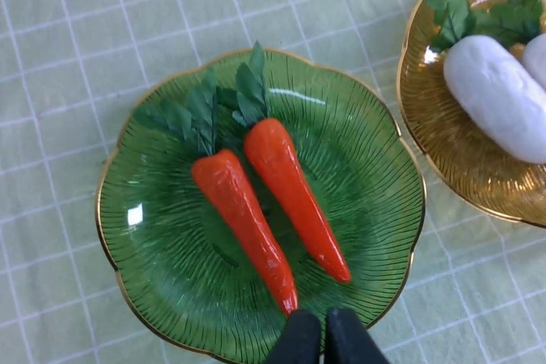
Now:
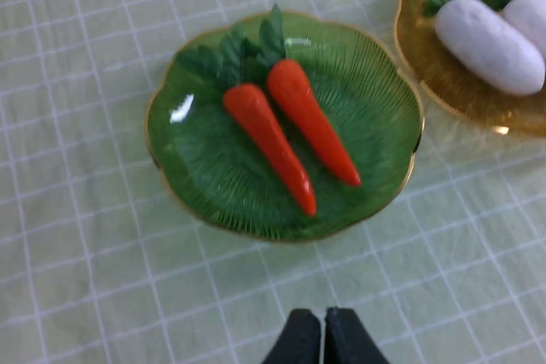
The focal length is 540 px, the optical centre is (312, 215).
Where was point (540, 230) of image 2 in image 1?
[544, 331]
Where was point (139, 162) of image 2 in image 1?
[91, 244]
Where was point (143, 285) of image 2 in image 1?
out of view
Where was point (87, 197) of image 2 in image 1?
[28, 291]
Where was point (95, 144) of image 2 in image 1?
[36, 222]
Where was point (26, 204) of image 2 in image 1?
out of view
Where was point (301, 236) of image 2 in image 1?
hidden
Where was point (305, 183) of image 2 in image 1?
[286, 282]
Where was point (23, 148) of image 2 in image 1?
out of view
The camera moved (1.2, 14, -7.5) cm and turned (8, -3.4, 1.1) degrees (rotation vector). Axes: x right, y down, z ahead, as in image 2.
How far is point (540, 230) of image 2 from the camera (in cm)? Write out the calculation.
Match in image 1: (544, 331)
Lens distortion: small
Without the rotation = (544, 331) rotated by (-8, 3.4, -1.1) degrees = (597, 412)
Parallax in y = 412 - 230 = 182 px
Pixels from centre = 412 - 215 = 197 px
Depth = (focal length * move down - pixels from centre * move ahead) / parallax = (540 * 14 - 197 * (-7.5)) / 182 = (7560 - (-1477.5)) / 182 = 9037.5 / 182 = 49.7 cm
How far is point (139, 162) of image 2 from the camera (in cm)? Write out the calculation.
Match in image 1: (91, 244)
Lens distortion: small
Without the rotation = (91, 244) rotated by (-8, 3.4, -1.1) degrees = (125, 323)
Parallax in y = 323 - 162 = 161 px
Pixels from centre = 323 - 215 = 108 px
Depth = (focal length * move down - pixels from centre * move ahead) / parallax = (540 * 14 - 108 * (-7.5)) / 161 = (7560 - (-810)) / 161 = 8370 / 161 = 52.0 cm
